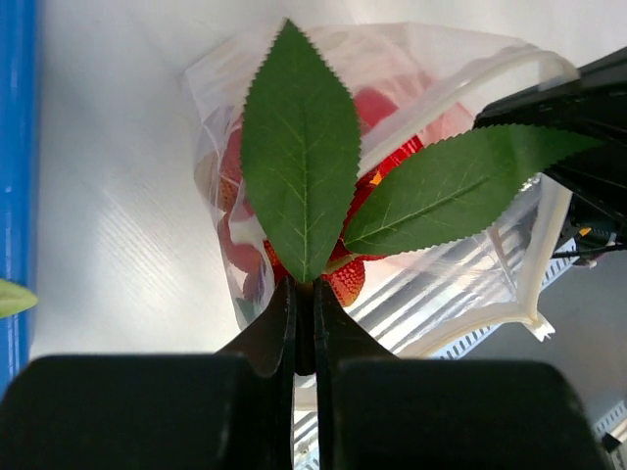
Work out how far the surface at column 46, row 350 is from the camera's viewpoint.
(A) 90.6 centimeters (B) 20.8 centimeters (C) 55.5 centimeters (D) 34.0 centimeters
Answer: (D) 34.0 centimeters
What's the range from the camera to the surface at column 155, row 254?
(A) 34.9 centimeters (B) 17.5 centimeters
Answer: (A) 34.9 centimeters
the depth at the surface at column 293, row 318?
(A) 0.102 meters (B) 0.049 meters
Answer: (A) 0.102 meters
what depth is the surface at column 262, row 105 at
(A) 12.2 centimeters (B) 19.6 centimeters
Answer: (A) 12.2 centimeters
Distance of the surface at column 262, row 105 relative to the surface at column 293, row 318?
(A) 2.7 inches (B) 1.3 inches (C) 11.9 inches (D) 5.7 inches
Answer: (A) 2.7 inches
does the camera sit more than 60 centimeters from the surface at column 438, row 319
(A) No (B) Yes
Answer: (A) No
